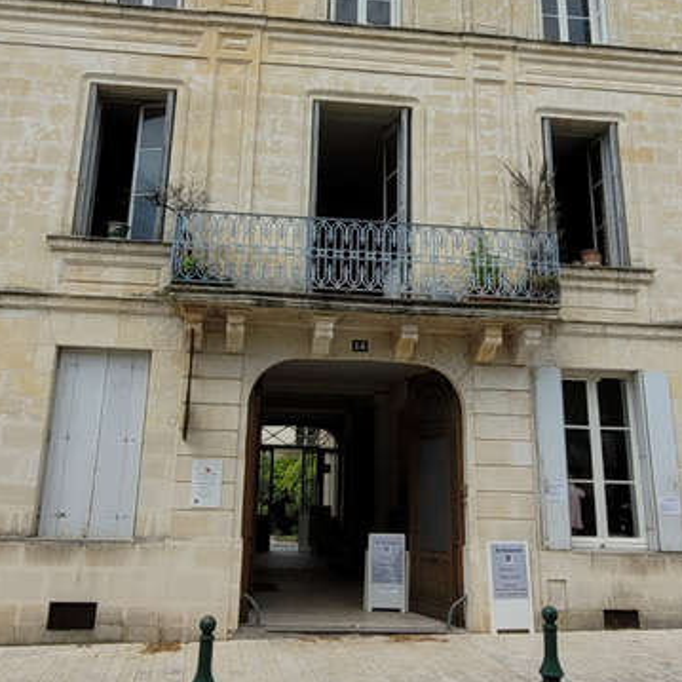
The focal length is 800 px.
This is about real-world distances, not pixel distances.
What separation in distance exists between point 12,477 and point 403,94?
643cm

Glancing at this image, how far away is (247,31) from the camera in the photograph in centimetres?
983

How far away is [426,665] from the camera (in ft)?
25.2

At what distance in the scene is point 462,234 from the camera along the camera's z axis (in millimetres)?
9691

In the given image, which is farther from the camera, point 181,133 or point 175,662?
point 181,133

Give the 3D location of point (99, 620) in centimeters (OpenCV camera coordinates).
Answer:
(-243, 274, 853)

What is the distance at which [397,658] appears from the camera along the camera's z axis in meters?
7.99

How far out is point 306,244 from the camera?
9244mm

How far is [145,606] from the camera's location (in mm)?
8611

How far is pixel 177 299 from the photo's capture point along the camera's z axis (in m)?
8.69

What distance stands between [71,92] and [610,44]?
281 inches

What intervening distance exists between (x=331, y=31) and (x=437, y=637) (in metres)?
7.24

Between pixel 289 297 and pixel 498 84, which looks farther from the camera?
pixel 498 84

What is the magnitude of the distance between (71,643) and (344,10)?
8.22 metres

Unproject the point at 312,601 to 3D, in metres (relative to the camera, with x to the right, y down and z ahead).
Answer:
(-0.37, 3.22, 10.77)

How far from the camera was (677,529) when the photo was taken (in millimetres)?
9526

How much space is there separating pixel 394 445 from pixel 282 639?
4005 mm

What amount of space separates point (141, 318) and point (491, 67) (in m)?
5.52

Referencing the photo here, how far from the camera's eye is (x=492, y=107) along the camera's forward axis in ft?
33.4

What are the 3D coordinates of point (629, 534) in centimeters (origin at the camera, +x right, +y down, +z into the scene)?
(331, 215, 968)
